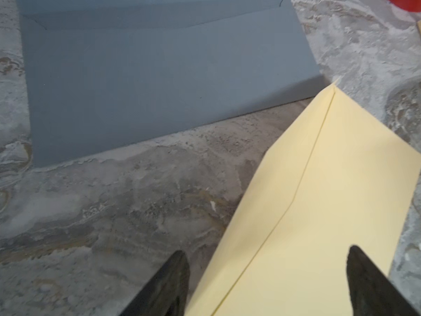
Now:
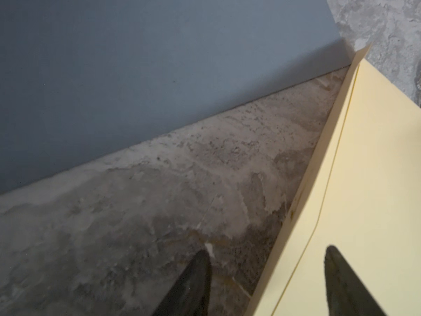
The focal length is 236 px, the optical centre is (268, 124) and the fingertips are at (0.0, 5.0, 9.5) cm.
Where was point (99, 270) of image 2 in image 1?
[145, 204]
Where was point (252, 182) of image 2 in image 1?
[245, 166]
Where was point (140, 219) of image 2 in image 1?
[171, 178]
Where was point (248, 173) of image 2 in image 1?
[243, 159]
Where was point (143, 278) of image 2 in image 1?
[169, 214]
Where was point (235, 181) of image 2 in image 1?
[234, 163]
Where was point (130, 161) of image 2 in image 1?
[170, 143]
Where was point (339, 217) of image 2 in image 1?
[310, 203]
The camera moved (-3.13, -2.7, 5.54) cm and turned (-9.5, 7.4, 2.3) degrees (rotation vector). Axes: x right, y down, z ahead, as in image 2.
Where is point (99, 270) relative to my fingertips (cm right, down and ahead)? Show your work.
In image 1: (145, 204)
Lens distortion: small
Corrected for the turn = (145, 204) rotated by (9.5, -7.4, -2.3) degrees = (113, 172)
Shift in y = 172 − 270 = -98 px
Pixels from centre = 172 − 124 = 48 px
Depth = (focal length × move down − pixels from centre × move ahead) / shift = (236 × (-2.7) − 48 × 5.54) / (-98) = (-637.2 − 265.92) / (-98) = -903.12 / (-98) = 9.2 cm
Right of the camera ≈ -6.6 cm
Down from the camera ≈ 5.3 cm
From the fingertips = (right, down, depth) − fingertips = (-6.6, 5.3, 9.2) − (0.0, 5.0, 9.5) = (-6.6, 0.3, -0.3) cm
Between the fingers? no
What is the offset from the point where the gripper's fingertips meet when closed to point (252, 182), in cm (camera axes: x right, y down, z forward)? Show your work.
In image 1: (245, 166)
Lens distortion: small
Corrected for the turn = (245, 166) rotated by (9.5, -7.4, -2.3) degrees = (215, 128)
Shift in y = 128 − 182 = -54 px
Pixels from centre = 128 − 124 = 4 px
Depth = (focal length × move down − pixels from centre × move ahead) / shift = (236 × (-2.7) − 4 × 5.54) / (-54) = (-637.2 − 22.16) / (-54) = -659.36 / (-54) = 12.2 cm
Right of the camera ≈ -0.8 cm
Down from the camera ≈ 2.8 cm
From the fingertips = (right, down, depth) − fingertips = (-0.8, 2.8, 12.2) − (0.0, 5.0, 9.5) = (-0.8, -2.2, 2.7) cm
Between the fingers? no
